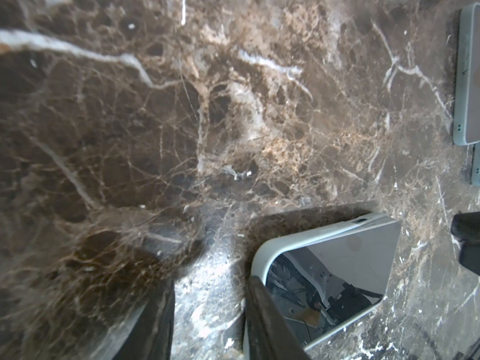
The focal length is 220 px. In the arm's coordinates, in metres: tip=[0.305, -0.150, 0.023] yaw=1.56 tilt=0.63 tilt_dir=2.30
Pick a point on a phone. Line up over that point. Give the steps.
Phone: pixel (334, 268)
Going straight down, the gripper lands at: (192, 274)
Offset right in the picture ~ 0.100 m
Offset up in the picture ~ -0.017 m, after correcting for the viewing angle (in raw pixels, the point is above the landing spot)
Picture right, in the arm's axes = (cos(yaw), sin(yaw)) = (cos(1.56), sin(1.56)) = (0.011, 1.000)
Picture up, in the arm's axes = (-sin(yaw), cos(yaw)) = (-1.000, 0.011)
Move = offset right * picture right + offset up * picture up = 0.100 * (0.011, 1.000) + (-0.017) * (-1.000, 0.011) = (0.018, 0.100) m
Goal = tip + move = (0.305, -0.150) + (0.018, 0.100) = (0.323, -0.050) m
Length of the move = sqrt(0.018**2 + 0.100**2) = 0.102 m
Already lined up (within 0.02 m)? 0.102 >= 0.02, so no
